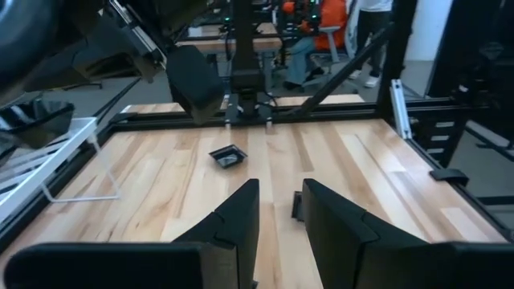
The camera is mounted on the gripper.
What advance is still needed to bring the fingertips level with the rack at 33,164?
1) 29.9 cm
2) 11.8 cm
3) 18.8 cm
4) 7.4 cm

3) 18.8 cm

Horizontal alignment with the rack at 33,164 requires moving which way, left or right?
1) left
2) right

1) left

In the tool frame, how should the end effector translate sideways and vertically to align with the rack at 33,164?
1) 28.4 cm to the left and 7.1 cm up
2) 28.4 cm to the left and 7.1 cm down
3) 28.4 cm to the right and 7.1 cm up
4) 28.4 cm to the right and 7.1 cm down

2) 28.4 cm to the left and 7.1 cm down

